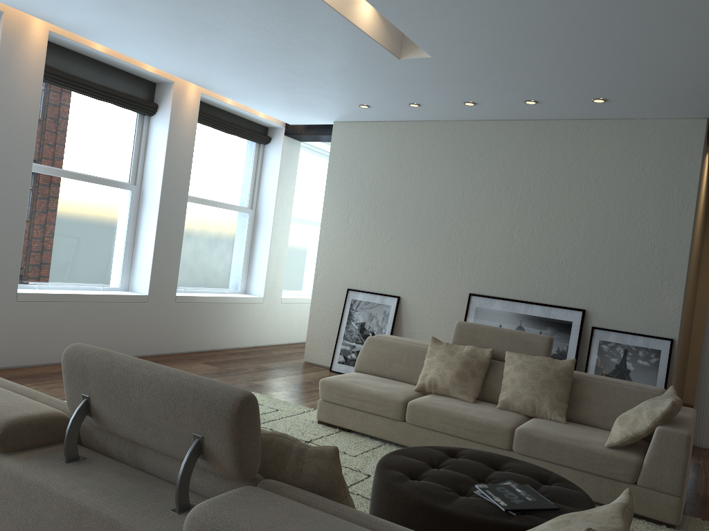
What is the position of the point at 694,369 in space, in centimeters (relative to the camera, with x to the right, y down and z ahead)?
(442, 135, 798)

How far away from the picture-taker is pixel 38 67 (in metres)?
5.34

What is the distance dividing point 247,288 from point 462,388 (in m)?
4.56

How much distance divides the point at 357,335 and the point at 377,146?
2227mm

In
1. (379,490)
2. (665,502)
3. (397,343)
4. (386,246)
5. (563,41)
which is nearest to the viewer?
(379,490)

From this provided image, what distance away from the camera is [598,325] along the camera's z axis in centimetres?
587

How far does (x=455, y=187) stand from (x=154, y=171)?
3.30 meters

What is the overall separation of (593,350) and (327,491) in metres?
4.73

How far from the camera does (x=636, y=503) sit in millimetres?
3638

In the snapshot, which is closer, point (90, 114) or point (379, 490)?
point (379, 490)

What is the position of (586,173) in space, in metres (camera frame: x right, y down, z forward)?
(2.27, -0.90, 6.01)

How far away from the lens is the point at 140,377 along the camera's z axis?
72.0 inches

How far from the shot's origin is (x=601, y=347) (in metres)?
5.81

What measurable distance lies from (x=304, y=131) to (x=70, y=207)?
3196 millimetres

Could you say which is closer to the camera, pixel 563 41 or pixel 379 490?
pixel 379 490

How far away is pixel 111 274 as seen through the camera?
6612 millimetres

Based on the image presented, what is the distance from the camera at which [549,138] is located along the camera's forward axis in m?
6.21

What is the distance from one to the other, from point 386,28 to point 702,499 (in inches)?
161

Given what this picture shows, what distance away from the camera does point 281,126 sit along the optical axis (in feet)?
27.1

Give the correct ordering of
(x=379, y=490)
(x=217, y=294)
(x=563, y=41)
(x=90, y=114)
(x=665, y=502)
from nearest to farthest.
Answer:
(x=379, y=490) < (x=665, y=502) < (x=563, y=41) < (x=90, y=114) < (x=217, y=294)

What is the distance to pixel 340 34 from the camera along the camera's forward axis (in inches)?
181

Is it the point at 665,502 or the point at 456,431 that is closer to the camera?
the point at 665,502

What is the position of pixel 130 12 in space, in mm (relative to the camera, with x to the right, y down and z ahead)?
(-1710, -1932, 4689)
